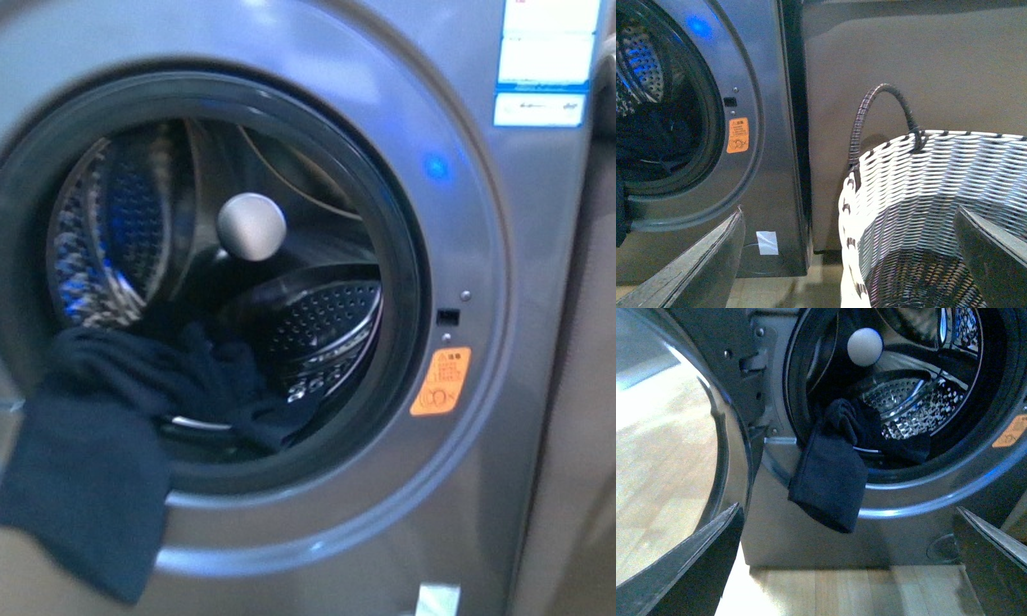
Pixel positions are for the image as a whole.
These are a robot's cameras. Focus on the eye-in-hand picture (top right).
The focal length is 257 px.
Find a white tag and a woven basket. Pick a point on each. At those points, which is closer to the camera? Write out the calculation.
White tag: at (768, 243), depth: about 52.3 cm
Woven basket: at (924, 186), depth: about 41.5 cm
Depths: 41.5 < 52.3
Closer to the camera: woven basket
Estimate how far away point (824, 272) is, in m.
0.614
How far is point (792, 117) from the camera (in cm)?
40.4
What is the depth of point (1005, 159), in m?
0.383
